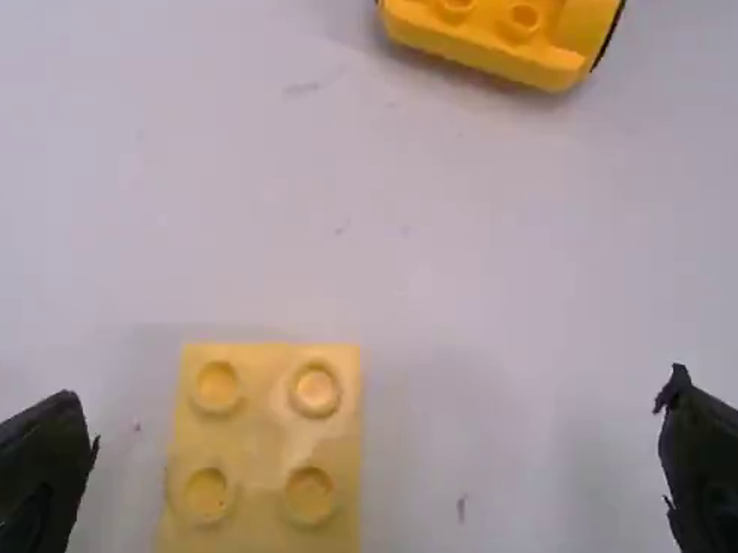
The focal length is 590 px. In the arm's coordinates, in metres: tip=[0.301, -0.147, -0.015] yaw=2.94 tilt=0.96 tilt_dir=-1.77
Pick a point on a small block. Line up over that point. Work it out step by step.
Small block: pixel (261, 442)
Spot straight below the gripper: (377, 441)
Offset right in the picture ≈ -0.019 m
Offset up in the picture ≈ -0.002 m
Picture right, in the arm's axes = (cos(yaw), sin(yaw)) = (cos(2.94), sin(2.94)) = (-0.980, 0.200)
Picture up, in the arm's axes = (-sin(yaw), cos(yaw)) = (-0.200, -0.980)
Move = offset right · picture right + offset up · picture up = -0.019 · (-0.980, 0.200) + (-0.002) · (-0.200, -0.980) = (0.019, -0.002) m
New position = tip + move = (0.301, -0.147) + (0.019, -0.002) = (0.320, -0.149) m
Length of the move = √(0.019² + (-0.002)²) = 0.019 m
Lined up to begin with (within 0.02 m)? 0.019 < 0.02, so yes
